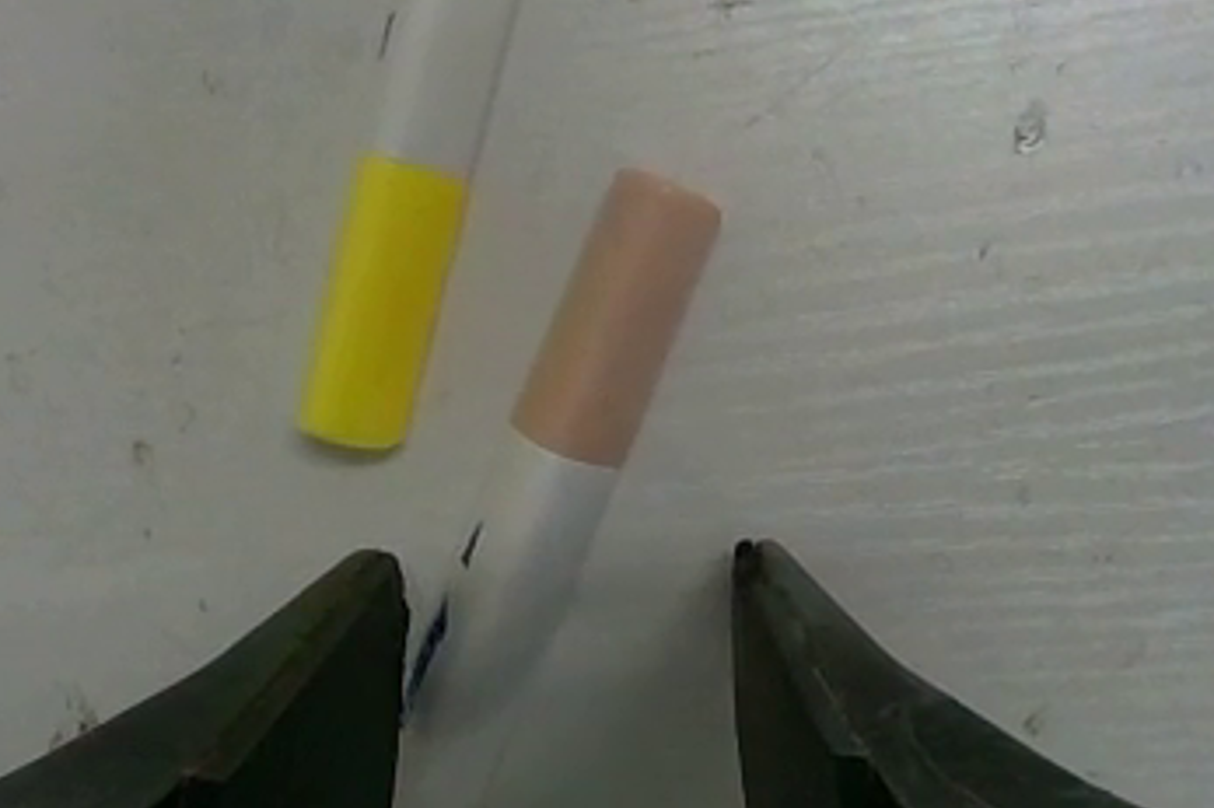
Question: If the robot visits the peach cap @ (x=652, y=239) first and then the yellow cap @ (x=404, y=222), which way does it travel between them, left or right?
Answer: left

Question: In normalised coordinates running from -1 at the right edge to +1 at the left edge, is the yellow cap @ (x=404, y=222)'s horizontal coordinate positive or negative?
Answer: positive

